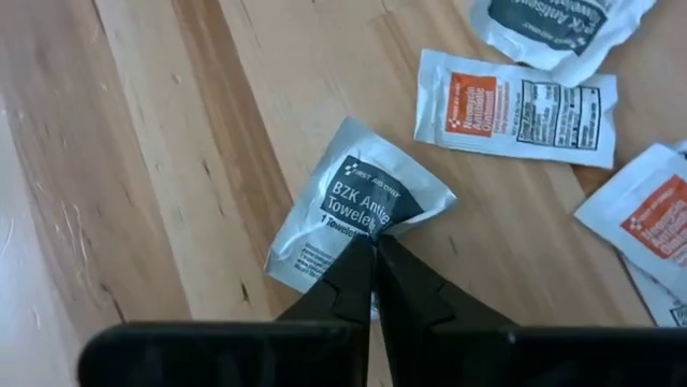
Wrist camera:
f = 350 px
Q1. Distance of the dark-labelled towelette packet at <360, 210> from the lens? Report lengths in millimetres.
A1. The dark-labelled towelette packet at <360, 210> sits about 95 millimetres away.

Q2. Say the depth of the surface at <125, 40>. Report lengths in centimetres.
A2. About 10.1 centimetres.

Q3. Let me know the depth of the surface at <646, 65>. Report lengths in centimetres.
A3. Roughly 9.3 centimetres from the viewpoint.

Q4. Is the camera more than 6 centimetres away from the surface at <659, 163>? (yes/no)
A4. Yes.

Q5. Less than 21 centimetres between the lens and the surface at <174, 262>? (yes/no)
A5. Yes.

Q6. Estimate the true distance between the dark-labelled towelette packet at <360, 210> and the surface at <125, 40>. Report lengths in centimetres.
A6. Looks like 8.5 centimetres.

